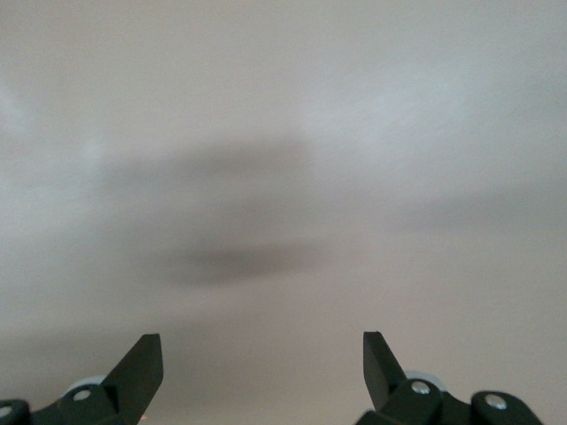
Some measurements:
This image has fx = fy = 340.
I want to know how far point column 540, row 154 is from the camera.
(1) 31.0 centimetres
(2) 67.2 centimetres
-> (1)
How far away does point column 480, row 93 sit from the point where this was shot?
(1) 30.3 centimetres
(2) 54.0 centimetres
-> (1)
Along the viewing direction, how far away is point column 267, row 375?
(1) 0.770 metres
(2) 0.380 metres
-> (2)
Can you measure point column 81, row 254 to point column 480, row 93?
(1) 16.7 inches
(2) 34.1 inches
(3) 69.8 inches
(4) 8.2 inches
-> (1)
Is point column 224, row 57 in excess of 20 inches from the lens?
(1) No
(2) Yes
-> (1)
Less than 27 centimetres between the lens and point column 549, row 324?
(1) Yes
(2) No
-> (2)
